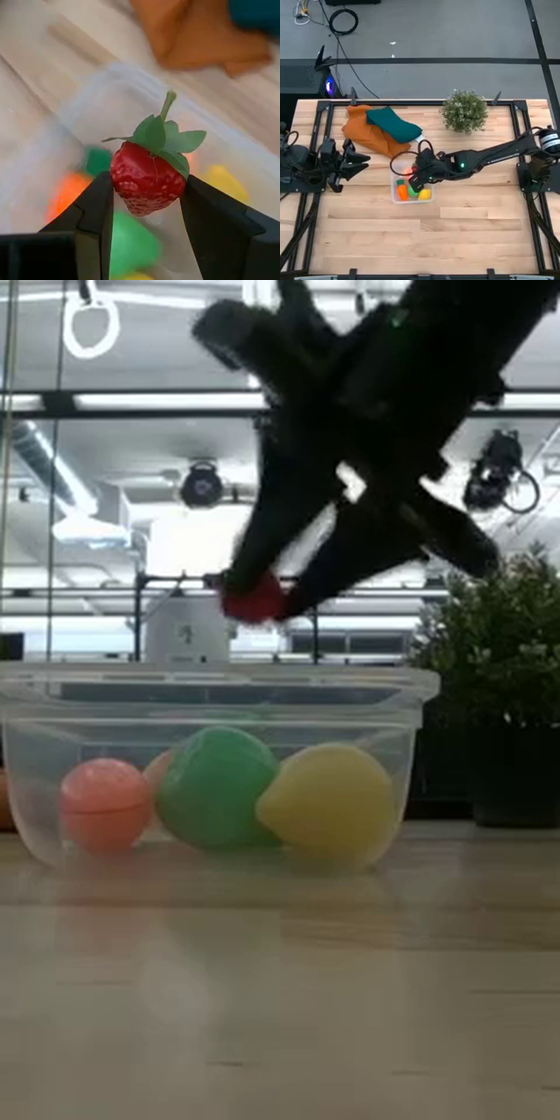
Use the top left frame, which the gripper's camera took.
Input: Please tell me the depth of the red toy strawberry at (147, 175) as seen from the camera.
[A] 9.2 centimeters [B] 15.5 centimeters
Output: A
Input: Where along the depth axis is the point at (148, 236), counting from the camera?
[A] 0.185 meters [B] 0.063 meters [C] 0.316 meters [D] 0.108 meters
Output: A
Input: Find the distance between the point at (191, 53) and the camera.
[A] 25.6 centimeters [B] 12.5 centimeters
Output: A
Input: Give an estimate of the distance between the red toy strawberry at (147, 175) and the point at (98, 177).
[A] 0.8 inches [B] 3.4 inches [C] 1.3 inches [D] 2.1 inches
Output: A
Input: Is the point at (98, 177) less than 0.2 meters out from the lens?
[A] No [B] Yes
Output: B
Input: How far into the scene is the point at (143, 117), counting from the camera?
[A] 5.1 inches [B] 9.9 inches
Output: B
